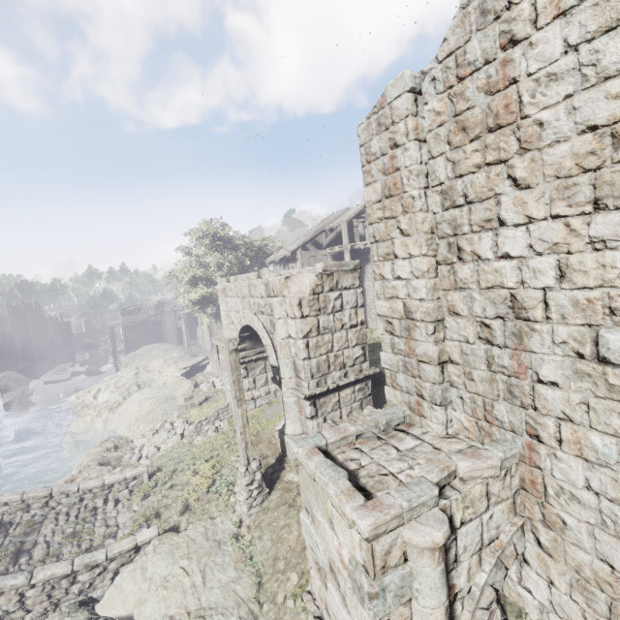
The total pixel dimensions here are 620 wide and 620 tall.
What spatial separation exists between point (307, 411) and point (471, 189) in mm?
7254

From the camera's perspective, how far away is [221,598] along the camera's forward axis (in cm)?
666

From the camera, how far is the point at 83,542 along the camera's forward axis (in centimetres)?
916

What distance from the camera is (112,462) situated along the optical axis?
13.9 meters

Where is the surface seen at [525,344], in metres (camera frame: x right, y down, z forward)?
(2.87, 0.46, 4.13)

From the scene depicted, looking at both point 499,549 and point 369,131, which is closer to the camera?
point 499,549

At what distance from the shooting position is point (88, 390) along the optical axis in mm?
22062

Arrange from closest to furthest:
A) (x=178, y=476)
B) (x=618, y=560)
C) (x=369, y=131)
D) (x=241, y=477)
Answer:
(x=618, y=560), (x=369, y=131), (x=241, y=477), (x=178, y=476)

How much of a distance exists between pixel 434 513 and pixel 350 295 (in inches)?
272

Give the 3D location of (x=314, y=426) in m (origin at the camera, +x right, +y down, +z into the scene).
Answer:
(0.13, 3.54, 9.41)

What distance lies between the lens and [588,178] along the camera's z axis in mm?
3312

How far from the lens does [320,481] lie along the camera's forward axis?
4383mm

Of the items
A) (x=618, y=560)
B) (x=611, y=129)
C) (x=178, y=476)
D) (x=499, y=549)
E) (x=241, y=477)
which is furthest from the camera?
(x=178, y=476)

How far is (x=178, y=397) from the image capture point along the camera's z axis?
61.1 feet

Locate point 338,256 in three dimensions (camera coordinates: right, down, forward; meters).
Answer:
(2.19, -4.13, 23.80)

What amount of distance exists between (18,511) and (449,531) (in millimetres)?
13173

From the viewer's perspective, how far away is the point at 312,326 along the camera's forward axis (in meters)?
9.24

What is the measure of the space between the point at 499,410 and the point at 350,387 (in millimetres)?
5804

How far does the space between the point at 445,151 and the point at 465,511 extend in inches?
199

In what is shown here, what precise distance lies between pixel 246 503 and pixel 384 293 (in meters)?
6.81

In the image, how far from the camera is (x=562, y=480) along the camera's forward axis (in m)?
4.02

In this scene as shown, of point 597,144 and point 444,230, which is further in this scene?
point 444,230

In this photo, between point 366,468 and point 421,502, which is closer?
point 421,502
